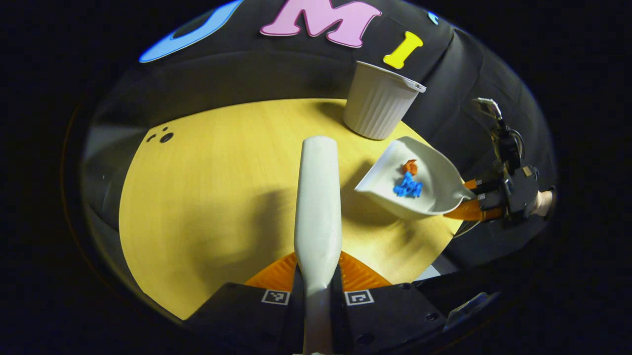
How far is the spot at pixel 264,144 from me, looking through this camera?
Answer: 28.2 cm
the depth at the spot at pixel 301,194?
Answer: 12.3 cm
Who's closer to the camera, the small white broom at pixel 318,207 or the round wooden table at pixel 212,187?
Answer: the small white broom
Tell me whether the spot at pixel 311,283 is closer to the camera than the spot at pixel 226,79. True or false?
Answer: true
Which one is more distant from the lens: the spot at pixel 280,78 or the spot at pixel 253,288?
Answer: the spot at pixel 280,78
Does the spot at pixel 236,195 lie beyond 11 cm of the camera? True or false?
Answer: true
